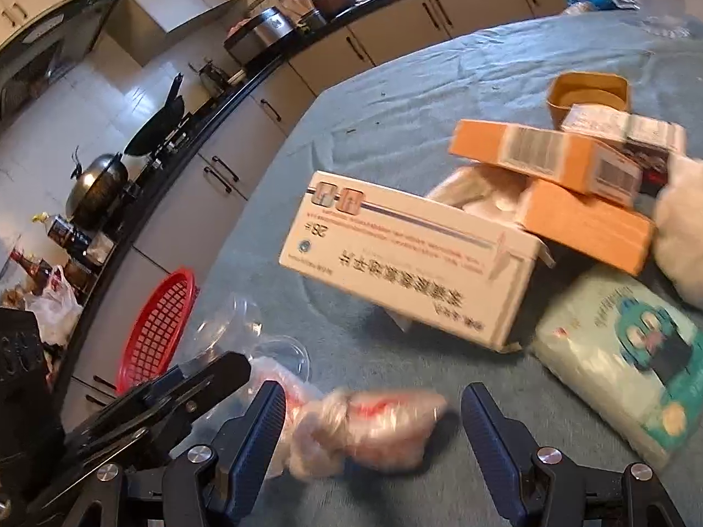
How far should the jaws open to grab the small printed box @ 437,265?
Roughly 0.051 metres.

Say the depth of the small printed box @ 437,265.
About 0.140 metres.

